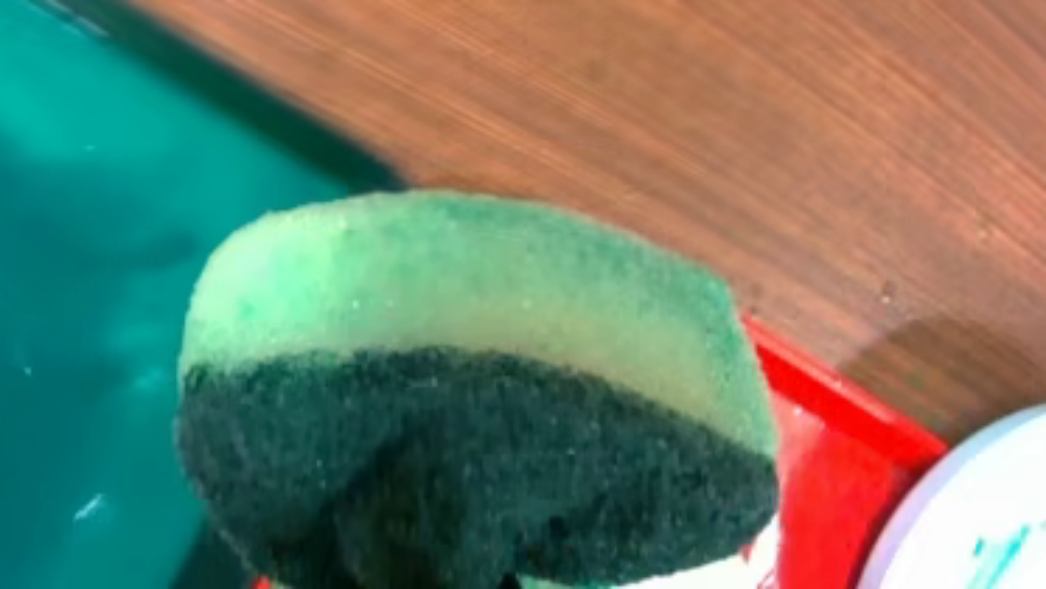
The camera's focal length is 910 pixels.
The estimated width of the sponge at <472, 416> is 5 centimeters.
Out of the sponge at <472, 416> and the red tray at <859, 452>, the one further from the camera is the red tray.
